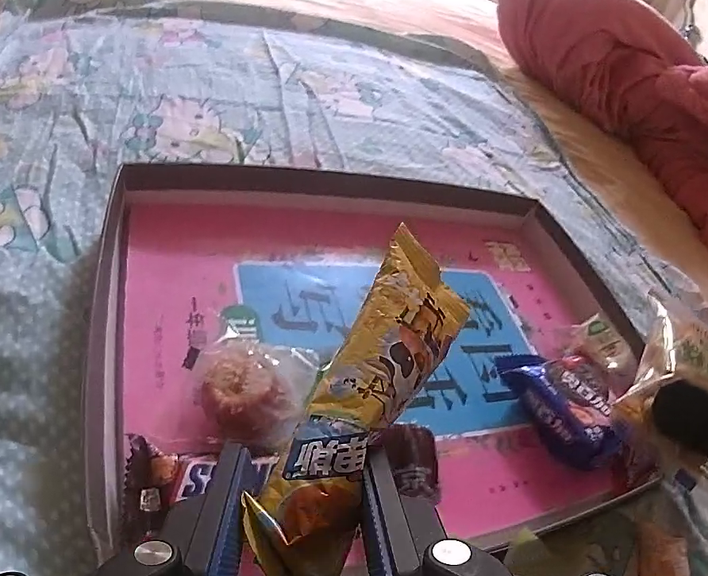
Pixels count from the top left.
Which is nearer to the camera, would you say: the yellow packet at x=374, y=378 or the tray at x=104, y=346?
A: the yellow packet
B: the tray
A: the yellow packet
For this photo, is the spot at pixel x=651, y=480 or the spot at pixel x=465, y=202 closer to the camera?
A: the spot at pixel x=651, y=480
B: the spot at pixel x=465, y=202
A: the spot at pixel x=651, y=480
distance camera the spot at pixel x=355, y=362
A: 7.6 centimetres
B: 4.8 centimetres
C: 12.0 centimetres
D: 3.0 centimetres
C: 12.0 centimetres
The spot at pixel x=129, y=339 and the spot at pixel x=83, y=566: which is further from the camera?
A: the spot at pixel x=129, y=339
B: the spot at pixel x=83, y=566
A: the spot at pixel x=129, y=339
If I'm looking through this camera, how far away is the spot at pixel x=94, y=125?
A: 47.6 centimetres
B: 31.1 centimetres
B: 31.1 centimetres
